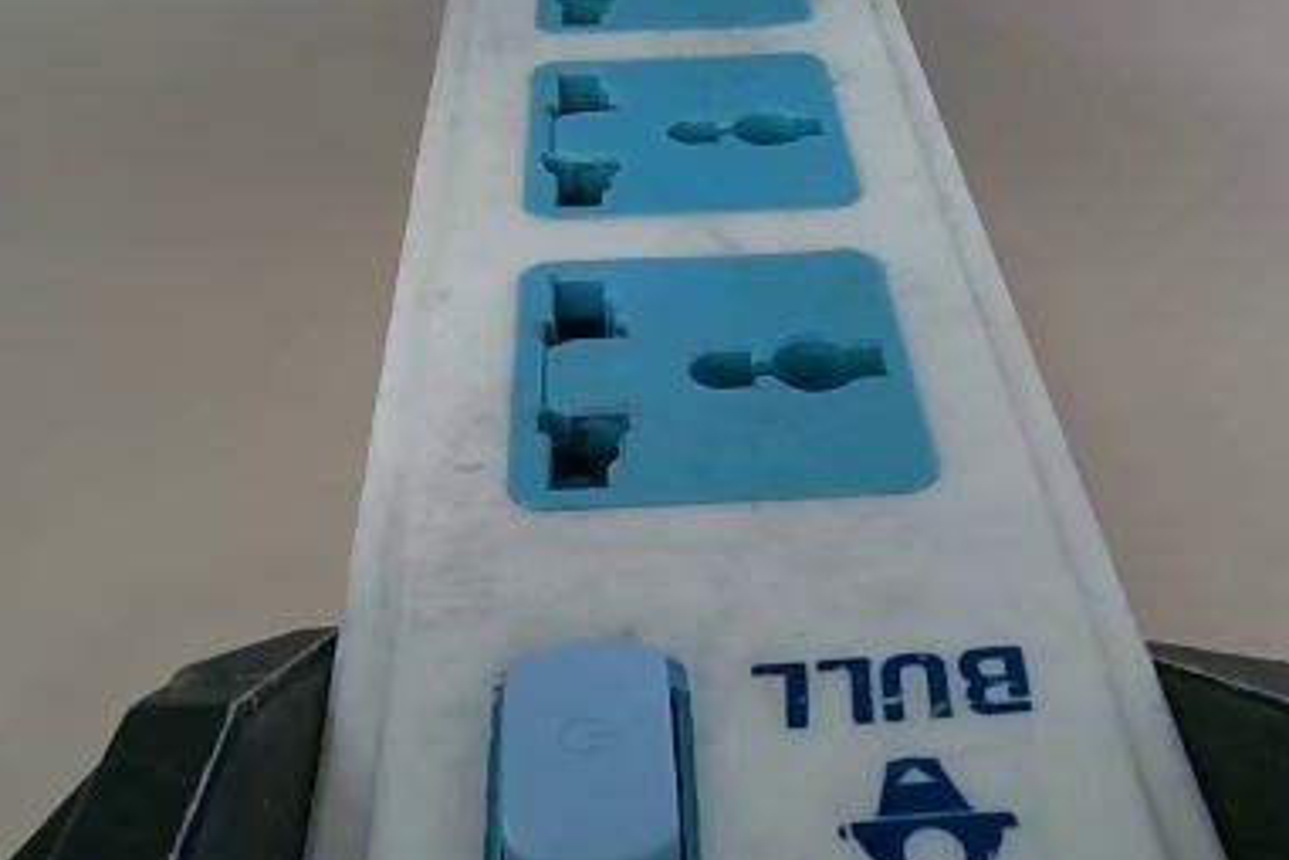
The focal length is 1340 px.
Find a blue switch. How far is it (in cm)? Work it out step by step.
Location: (593, 800)
Endpoints: (492, 783), (688, 783)
Apparent size = 688 - 492 = 196 px
Real size ~ 1.1 cm
Depth = focal length * real size / apparent size = 1340 * 1.1 / 196 = 7.5 cm
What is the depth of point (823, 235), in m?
0.12
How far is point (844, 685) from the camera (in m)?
0.08
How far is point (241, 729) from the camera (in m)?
0.07
